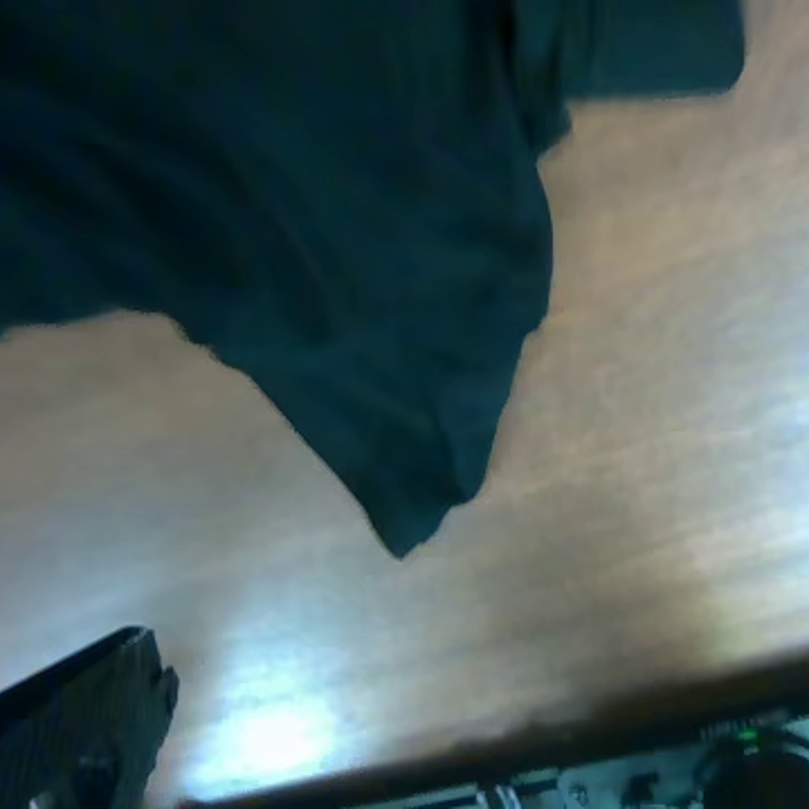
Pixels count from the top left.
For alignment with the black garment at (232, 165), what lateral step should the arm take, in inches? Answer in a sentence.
The left/right displacement of the black garment at (232, 165) relative to the tool tip is 5.0 inches left.
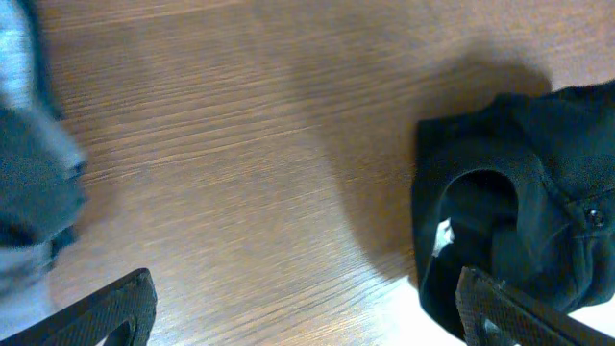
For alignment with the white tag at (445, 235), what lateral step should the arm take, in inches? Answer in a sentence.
The left/right displacement of the white tag at (445, 235) relative to the tool tip is 4.7 inches right.
